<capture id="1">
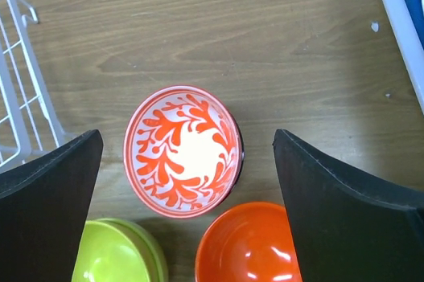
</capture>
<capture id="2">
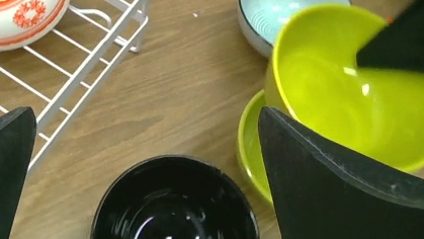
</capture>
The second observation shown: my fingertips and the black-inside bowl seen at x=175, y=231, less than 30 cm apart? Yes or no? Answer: Yes.
